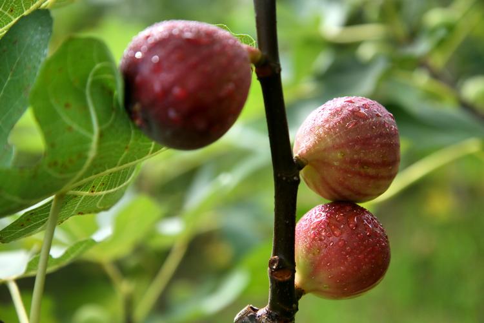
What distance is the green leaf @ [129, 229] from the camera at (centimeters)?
56.0 cm
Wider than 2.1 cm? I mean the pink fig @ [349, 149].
yes
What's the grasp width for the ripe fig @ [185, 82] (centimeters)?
4.1 cm
